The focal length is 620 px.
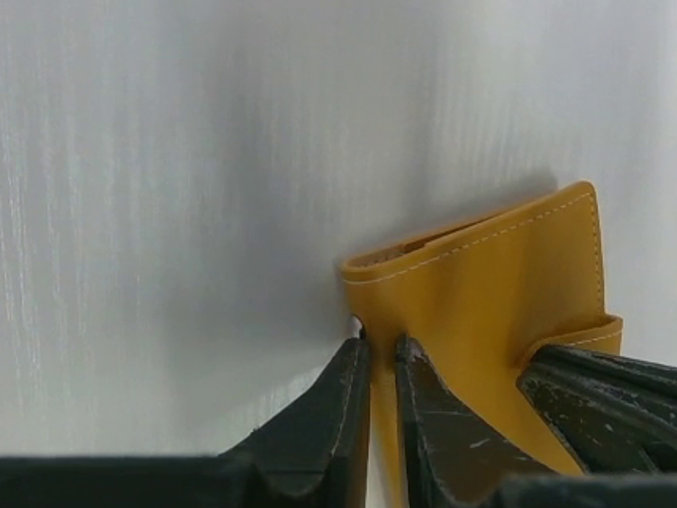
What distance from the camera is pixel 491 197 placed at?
0.165 metres

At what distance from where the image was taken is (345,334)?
15.4 cm

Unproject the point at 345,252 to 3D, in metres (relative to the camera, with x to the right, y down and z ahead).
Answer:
(0.002, 0.000, 0.148)

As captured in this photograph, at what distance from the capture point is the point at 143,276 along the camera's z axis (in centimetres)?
12.8

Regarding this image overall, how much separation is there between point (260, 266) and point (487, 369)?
68 mm

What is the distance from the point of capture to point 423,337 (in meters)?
0.152

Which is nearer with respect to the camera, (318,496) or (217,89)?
(318,496)

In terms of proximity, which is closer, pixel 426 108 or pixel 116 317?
pixel 116 317

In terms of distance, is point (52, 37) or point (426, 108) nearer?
point (52, 37)

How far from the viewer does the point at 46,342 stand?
0.403 ft

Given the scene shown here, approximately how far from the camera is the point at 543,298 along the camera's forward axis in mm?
165

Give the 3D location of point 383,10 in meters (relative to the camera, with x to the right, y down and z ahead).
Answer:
(0.010, -0.054, 0.139)

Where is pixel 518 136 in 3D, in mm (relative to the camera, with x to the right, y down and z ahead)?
(48, -31, 164)

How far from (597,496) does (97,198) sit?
0.110 meters

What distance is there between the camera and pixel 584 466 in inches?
6.02

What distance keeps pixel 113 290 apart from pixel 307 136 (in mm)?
52

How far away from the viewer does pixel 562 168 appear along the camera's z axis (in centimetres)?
17.4

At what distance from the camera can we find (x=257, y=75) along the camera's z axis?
130 mm

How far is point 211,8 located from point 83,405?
0.084 m

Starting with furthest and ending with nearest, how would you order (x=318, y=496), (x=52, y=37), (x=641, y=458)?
(x=641, y=458) > (x=52, y=37) > (x=318, y=496)

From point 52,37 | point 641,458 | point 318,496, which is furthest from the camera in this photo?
point 641,458

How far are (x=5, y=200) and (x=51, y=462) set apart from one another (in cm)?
9.3

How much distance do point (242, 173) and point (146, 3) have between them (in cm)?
3.6
